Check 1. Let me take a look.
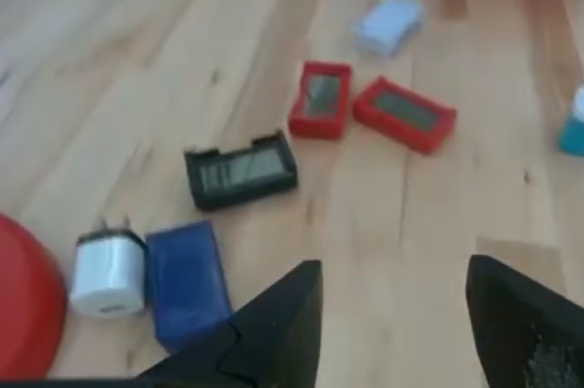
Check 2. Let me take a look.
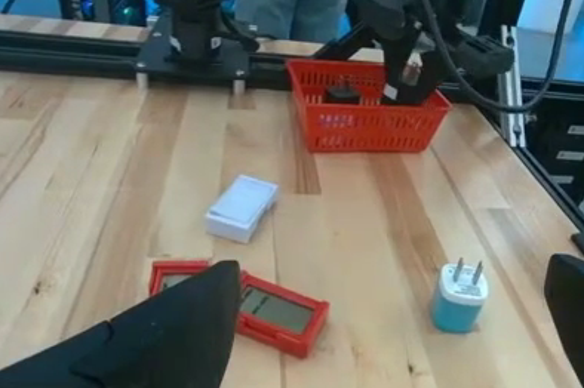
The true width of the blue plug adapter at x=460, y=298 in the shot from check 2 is 3 centimetres.
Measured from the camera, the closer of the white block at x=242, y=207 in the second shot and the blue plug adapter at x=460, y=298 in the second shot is the blue plug adapter.
